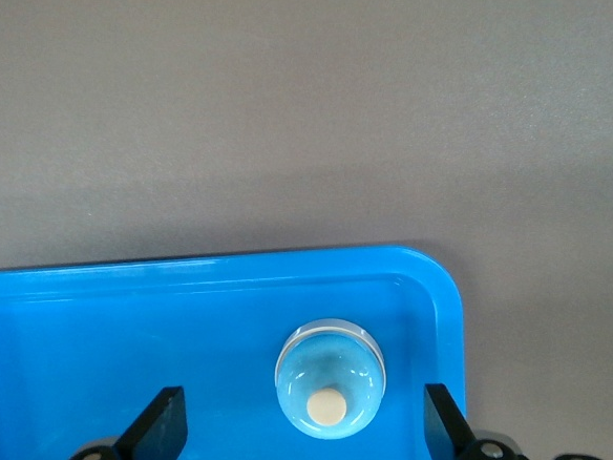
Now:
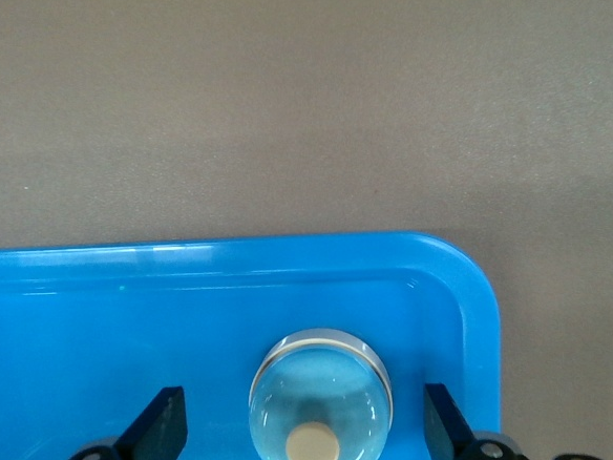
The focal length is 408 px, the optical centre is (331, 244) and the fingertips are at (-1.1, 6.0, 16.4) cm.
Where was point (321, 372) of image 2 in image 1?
[331, 352]
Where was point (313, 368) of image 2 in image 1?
[324, 349]
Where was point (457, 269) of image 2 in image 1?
[430, 273]
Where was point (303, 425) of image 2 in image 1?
[319, 391]
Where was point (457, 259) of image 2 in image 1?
[430, 266]
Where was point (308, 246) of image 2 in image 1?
[317, 258]
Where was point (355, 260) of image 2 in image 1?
[354, 268]
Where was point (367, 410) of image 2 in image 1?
[366, 379]
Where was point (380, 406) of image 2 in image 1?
[375, 376]
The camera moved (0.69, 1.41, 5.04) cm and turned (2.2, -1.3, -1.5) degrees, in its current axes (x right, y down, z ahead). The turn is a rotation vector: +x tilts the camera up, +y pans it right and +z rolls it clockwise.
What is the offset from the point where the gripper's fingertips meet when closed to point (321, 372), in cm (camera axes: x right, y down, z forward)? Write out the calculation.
Match in image 1: (331, 352)
Lens distortion: small
Corrected for the turn = (331, 352) rotated by (-2.2, 1.3, 1.5) degrees = (337, 369)
Disparity in x = 337 − 321 = 16 px
Pixels from centre = 337 − 331 = 6 px
Depth = (focal length × move right − pixels from centre × move ahead) / disparity = (408 × 0.69 − 6 × 5.04) / 16 = (281.52 − 30.24) / 16 = 251.28 / 16 = 15.7 cm
Right of the camera = (x − centre x) × depth / focal length = (321 − 331) × 15.7 / 408 = -0.4 cm
Down from the camera = (y − centre y) × depth / focal length = (372 − 244) × 15.7 / 408 = 4.9 cm
Offset = (right, down, depth) − fingertips = (-0.4, 4.9, 15.7) − (-1.1, 6.0, 16.4) = (0.7, -1.1, -0.7) cm
If I closed now, would that point be between the fingertips? maybe
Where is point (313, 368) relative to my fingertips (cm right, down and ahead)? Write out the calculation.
Match in image 1: (324, 349)
Lens distortion: small
Corrected for the turn = (324, 349) rotated by (-2.2, 1.3, 1.5) degrees = (330, 366)
Disparity in x = 330 − 313 = 17 px
Pixels from centre = 330 − 331 = -1 px
Depth = (focal length × move right − pixels from centre × move ahead) / disparity = (408 × 0.69 − (-1) × 5.04) / 17 = (281.52 − (-5.04)) / 17 = 286.56 / 17 = 16.9 cm
Right of the camera = (x − centre x) × depth / focal length = (313 − 331) × 16.9 / 408 = -0.7 cm
Down from the camera = (y − centre y) × depth / focal length = (368 − 244) × 16.9 / 408 = 5.1 cm
Offset = (right, down, depth) − fingertips = (-0.7, 5.1, 16.9) − (-1.1, 6.0, 16.4) = (0.4, -0.9, 0.5) cm
If I closed now, would that point be between the fingertips? maybe
